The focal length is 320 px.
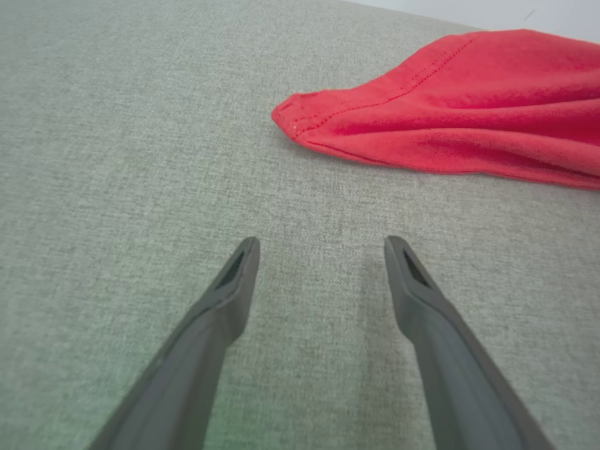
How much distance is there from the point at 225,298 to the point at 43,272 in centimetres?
6.9

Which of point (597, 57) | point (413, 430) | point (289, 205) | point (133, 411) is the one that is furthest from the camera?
point (597, 57)

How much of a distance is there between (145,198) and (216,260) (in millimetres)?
38

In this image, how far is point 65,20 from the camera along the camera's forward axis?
0.20m

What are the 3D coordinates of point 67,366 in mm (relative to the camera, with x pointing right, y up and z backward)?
(-67, -41, -92)

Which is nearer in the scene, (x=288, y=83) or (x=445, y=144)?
(x=445, y=144)

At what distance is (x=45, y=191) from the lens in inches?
4.68

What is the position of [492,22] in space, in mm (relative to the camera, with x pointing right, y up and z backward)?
(295, 312, -446)

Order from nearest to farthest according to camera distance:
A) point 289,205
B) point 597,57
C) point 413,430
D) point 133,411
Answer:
point 133,411
point 413,430
point 289,205
point 597,57

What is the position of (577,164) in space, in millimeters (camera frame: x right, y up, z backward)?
(130, 28, -137)

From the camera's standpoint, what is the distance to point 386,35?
22.5 cm

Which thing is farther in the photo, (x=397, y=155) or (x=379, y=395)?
(x=397, y=155)

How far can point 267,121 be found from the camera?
148mm

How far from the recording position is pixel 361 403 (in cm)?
9.3

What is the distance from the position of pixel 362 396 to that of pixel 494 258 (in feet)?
0.24

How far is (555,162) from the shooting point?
138 millimetres

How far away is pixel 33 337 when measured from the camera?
0.310ft

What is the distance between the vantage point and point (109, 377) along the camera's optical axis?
9.2 centimetres

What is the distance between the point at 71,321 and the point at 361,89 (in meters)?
0.15

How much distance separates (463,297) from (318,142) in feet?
0.27

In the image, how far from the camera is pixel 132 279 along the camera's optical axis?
0.10 metres
